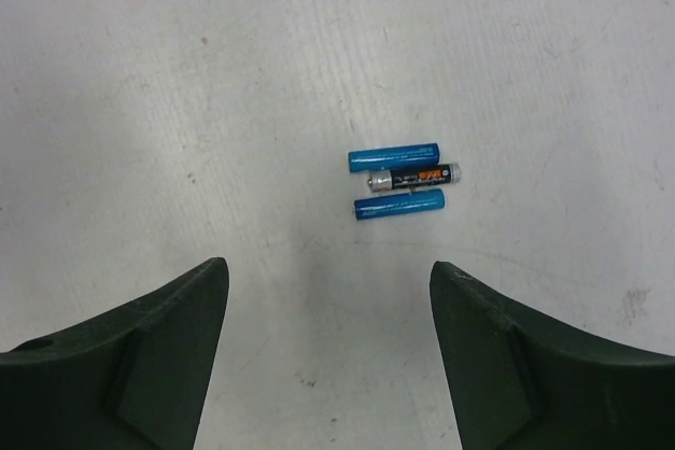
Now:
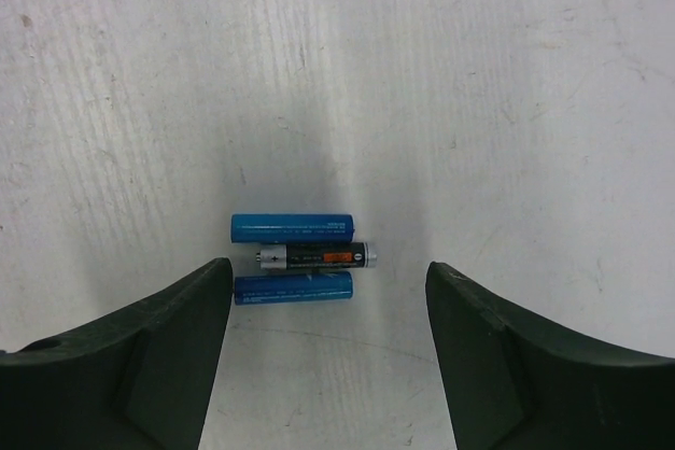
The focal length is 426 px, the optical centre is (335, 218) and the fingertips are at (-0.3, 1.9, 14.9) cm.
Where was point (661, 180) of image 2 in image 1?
out of view
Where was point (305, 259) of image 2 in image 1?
[405, 179]
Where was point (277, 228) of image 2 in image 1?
[382, 158]
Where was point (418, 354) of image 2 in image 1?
[505, 256]
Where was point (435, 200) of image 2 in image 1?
[501, 126]
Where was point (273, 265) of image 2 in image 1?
[382, 186]
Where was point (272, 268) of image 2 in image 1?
[382, 188]
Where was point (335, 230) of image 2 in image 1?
[425, 153]
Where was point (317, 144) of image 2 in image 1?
[403, 95]
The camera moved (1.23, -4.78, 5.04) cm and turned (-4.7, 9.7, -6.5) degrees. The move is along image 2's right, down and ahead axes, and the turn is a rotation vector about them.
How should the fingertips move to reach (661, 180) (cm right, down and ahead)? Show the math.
Match in image 1: out of view, so can't triangulate
Estimated depth ≈ 17.5 cm
Right of the camera ≈ 13.6 cm
Down from the camera ≈ -1.6 cm
Offset = (right, down, depth) - fingertips = (13.6, -1.6, 17.5) - (-0.3, 1.9, 14.9) = (13.9, -3.5, 2.6) cm
Between the fingers? no
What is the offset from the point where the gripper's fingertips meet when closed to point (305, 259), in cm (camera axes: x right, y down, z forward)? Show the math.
Match in image 1: (405, 179)
Lens distortion: small
Corrected for the turn = (405, 179) rotated by (4.7, -9.7, 6.5) degrees = (339, 148)
Parallax in y = 148 - 259 = -111 px
Pixels from centre = 148 - 218 = -70 px
Depth = (focal length * move down - pixels from centre * move ahead) / parallax = (426 * (-4.78) - (-70) * 5.04) / (-111) = (-2036.28 - (-352.8)) / (-111) = -1683.48 / (-111) = 15.2 cm
Right of the camera = (x - centre x) * depth / focal length = (305 - 335) * 15.2 / 426 = -1.1 cm
Down from the camera = (y - centre y) * depth / focal length = (259 - 218) * 15.2 / 426 = 1.5 cm
Offset = (right, down, depth) - fingertips = (-1.1, 1.5, 15.2) - (-0.3, 1.9, 14.9) = (-0.8, -0.4, 0.3) cm
Between the fingers? yes
